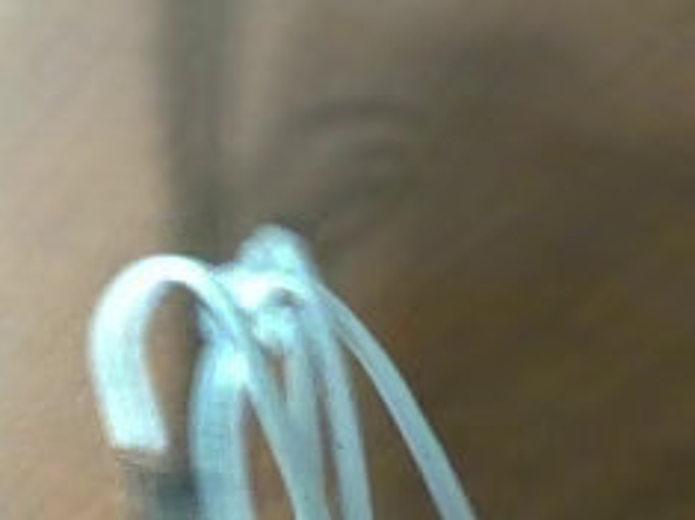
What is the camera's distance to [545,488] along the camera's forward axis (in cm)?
12.7

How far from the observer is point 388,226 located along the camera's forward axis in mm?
144

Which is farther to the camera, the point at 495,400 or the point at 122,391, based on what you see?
the point at 122,391

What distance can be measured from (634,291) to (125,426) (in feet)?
0.309

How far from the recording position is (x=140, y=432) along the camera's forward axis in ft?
0.554

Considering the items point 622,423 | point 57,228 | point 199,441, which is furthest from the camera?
point 57,228

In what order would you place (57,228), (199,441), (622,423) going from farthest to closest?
(57,228), (199,441), (622,423)

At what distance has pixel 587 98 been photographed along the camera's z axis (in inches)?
5.06

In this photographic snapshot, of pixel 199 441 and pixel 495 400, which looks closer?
pixel 495 400

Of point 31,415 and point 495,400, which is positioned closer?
point 495,400

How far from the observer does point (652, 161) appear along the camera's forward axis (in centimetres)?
12.3

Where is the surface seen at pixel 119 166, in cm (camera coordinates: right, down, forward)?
(-4.1, -1.7, 17.7)

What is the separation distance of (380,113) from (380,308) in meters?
0.029

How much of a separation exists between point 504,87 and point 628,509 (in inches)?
2.33

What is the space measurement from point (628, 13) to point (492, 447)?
0.195ft

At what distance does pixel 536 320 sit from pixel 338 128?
0.044 meters

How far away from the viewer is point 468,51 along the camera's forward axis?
13.9cm

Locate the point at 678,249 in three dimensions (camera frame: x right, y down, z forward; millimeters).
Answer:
(41, -1, 120)

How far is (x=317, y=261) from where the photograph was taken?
0.151 meters

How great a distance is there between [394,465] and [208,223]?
0.054 m

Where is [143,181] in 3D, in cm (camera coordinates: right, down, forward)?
(-3.6, -1.4, 17.3)

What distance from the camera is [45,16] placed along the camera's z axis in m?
0.191

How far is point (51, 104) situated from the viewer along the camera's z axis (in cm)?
18.8
